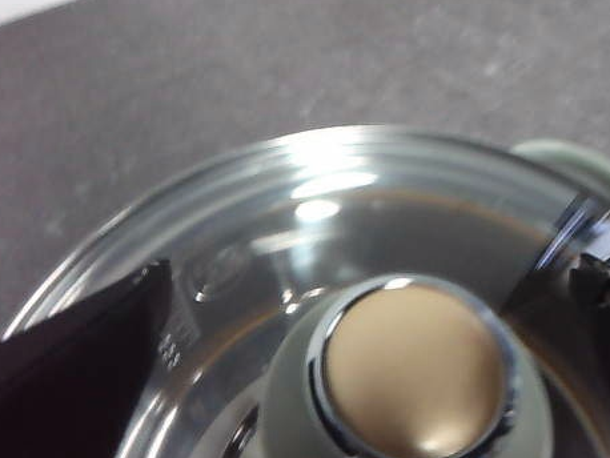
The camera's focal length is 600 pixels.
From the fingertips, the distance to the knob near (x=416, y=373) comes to 2.3 centimetres.
